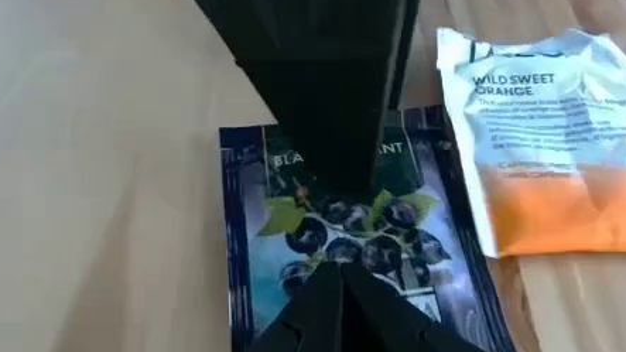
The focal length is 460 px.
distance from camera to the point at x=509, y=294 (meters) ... 0.106
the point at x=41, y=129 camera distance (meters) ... 0.130
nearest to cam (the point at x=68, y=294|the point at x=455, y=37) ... point at x=68, y=294
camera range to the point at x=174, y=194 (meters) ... 0.119
